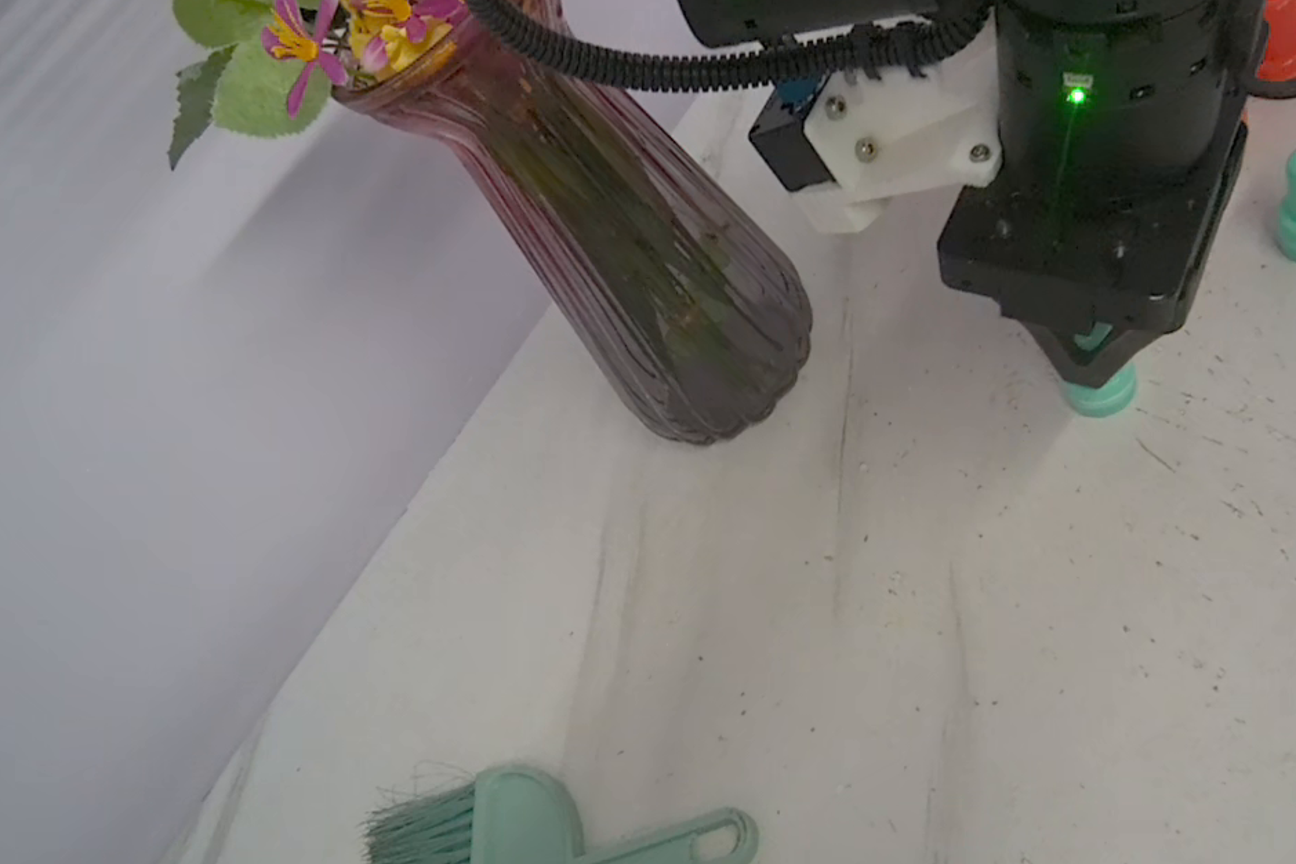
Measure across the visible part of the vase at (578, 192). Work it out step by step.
True size ≈ 20.5 cm
Edges: (438, 41), (775, 405)
Apparent size = √((775 − 438)² + (405 − 41)²) = 496 px
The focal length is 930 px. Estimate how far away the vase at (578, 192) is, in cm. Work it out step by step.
Depth = focal length × true size ÷ apparent size = 930 × 20.5 ÷ 496 = 38.4 cm
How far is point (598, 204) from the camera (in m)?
0.368
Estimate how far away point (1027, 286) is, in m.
0.256
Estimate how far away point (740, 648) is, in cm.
39.2
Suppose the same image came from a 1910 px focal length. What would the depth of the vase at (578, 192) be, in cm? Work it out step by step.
Depth = focal length × true size ÷ apparent size = 1910 × 20.5 ÷ 496 = 78.9 cm
